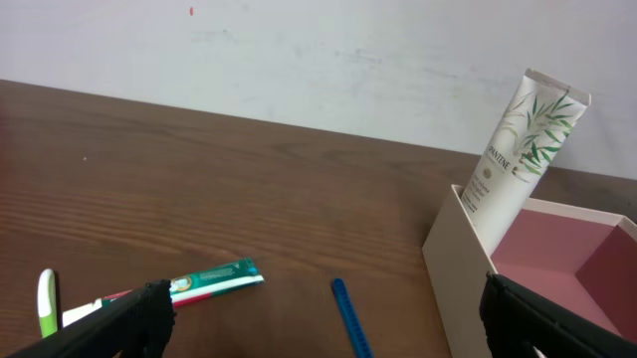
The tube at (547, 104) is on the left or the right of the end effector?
right

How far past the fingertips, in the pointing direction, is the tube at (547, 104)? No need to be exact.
16 centimetres

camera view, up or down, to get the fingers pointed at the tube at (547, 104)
up

